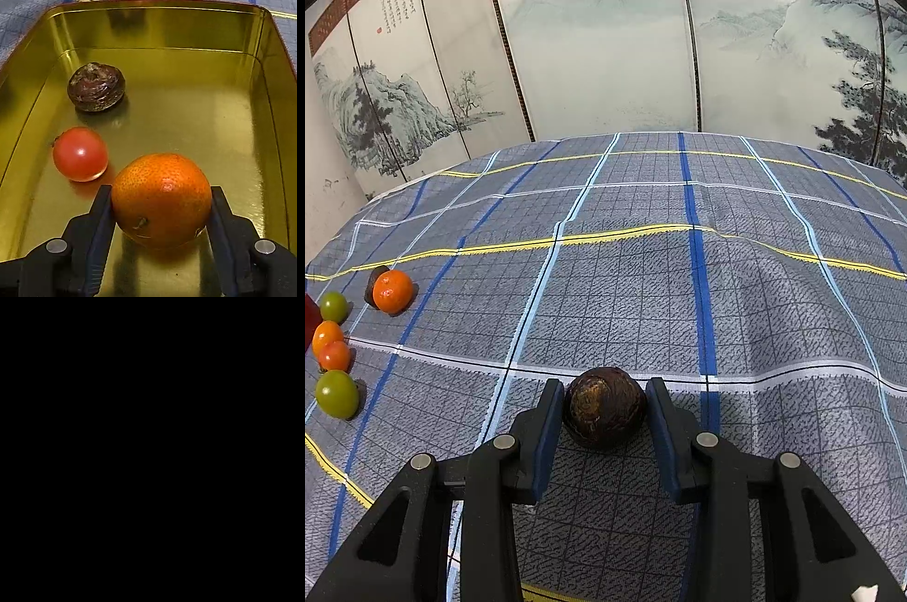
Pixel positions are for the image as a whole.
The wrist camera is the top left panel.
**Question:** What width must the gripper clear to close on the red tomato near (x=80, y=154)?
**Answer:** Approx. 1.2 inches.

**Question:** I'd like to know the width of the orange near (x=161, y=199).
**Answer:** Approx. 1.5 inches.

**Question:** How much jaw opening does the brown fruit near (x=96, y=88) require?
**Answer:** Approx. 1.5 inches.

